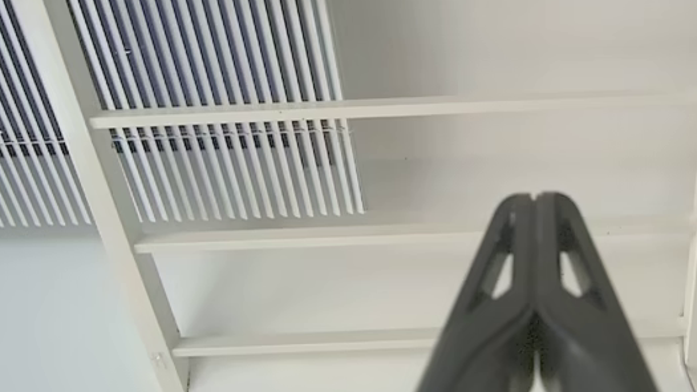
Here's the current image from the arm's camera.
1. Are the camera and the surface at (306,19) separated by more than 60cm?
Yes.
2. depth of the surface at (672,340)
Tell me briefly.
95.7cm or so.
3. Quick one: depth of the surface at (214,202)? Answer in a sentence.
The depth is 103.6cm.
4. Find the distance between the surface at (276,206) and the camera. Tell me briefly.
101.9cm or so.
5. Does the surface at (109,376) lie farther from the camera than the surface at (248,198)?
Yes.
